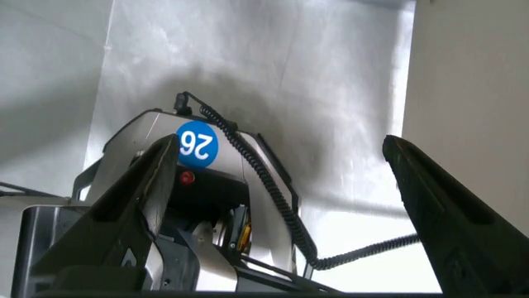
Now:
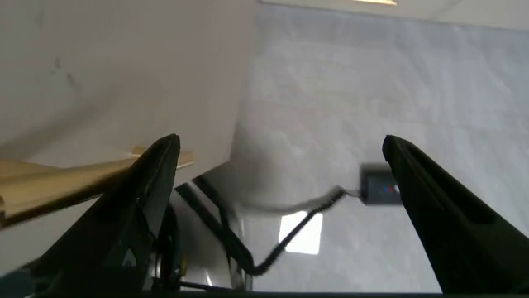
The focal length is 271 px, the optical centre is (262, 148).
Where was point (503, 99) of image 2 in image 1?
out of view
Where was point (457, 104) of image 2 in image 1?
out of view
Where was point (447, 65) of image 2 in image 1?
out of view
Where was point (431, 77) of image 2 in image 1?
out of view
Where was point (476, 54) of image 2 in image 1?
out of view
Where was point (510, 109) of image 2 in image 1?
out of view
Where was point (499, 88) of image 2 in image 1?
out of view
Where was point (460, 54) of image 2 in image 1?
out of view
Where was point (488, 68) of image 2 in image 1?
out of view
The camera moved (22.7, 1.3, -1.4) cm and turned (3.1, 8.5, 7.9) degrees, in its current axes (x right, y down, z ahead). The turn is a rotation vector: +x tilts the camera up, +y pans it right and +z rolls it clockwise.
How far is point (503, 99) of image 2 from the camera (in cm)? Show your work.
In image 1: out of view, so can't triangulate
Estimated depth ≈ 72.8 cm
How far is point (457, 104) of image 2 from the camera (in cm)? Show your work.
In image 1: out of view, so can't triangulate
Estimated depth ≈ 73.2 cm
